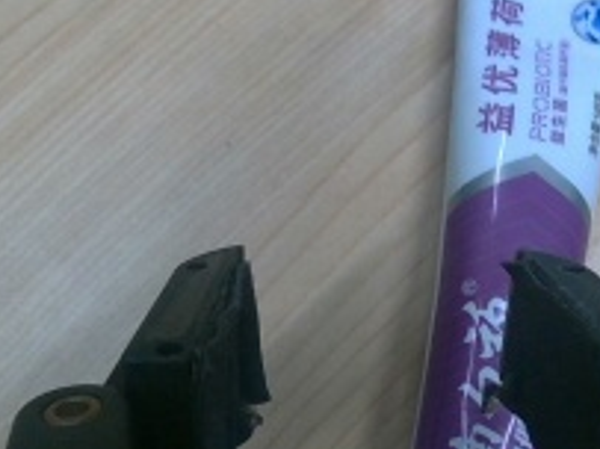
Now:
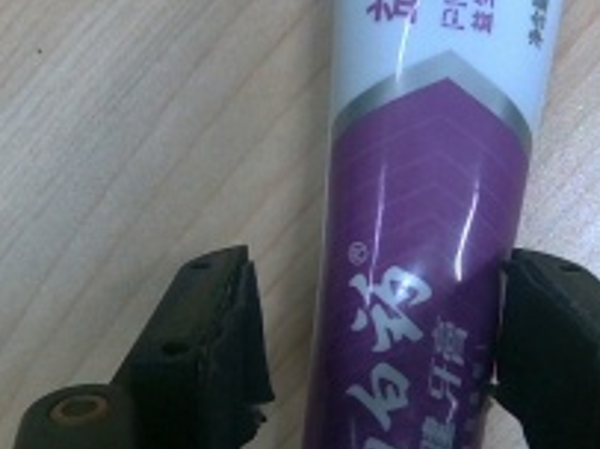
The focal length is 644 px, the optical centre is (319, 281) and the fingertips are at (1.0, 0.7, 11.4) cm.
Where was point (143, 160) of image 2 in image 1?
[296, 224]
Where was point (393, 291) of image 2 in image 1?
[496, 314]
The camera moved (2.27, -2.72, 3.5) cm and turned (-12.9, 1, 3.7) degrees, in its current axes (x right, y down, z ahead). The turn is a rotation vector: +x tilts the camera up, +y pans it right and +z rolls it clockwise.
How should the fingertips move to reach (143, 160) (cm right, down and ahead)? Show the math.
In image 1: (296, 224)
Lens distortion: small
Without the rotation = (296, 224) rotated by (12.9, -1, -3.7) degrees = (275, 74)
Shift in x = 275 - 143 = 132 px
Pixels from centre = 275 - 319 = -44 px
Depth = (focal length * move right - pixels from centre * move ahead) / shift = (644 * 2.27 - (-44) * 3.5) / 132 = (1461.88 - (-154)) / 132 = 1615.88 / 132 = 12.2 cm
Right of the camera = (x - centre x) * depth / focal length = (143 - 319) * 12.2 / 644 = -3.3 cm
Down from the camera = (y - centre y) * depth / focal length = (160 - 281) * 12.2 / 644 = -2.3 cm
From the fingertips = (right, down, depth) - fingertips = (-3.3, -2.3, 12.2) - (1.0, 0.7, 11.4) = (-4.3, -3.0, 0.8) cm
Between the fingers? no
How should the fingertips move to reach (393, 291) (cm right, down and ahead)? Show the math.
In image 1: (496, 314)
Lens distortion: small
Without the rotation = (496, 314) rotated by (12.9, -1, -3.7) degrees = (484, 157)
Shift in y = 157 - 291 = -134 px
Pixels from centre = 157 - 281 = -124 px
Depth = (focal length * move down - pixels from centre * move ahead) / shift = (644 * (-2.72) - (-124) * 3.5) / (-134) = (-1751.68 - (-434)) / (-134) = -1317.68 / (-134) = 9.8 cm
Right of the camera = (x - centre x) * depth / focal length = (393 - 319) * 9.8 / 644 = 1.1 cm
Down from the camera = (y - centre y) * depth / focal length = (291 - 281) * 9.8 / 644 = 0.2 cm
From the fingertips = (right, down, depth) - fingertips = (1.1, 0.2, 9.8) - (1.0, 0.7, 11.4) = (0.1, -0.5, -1.6) cm
Between the fingers? maybe
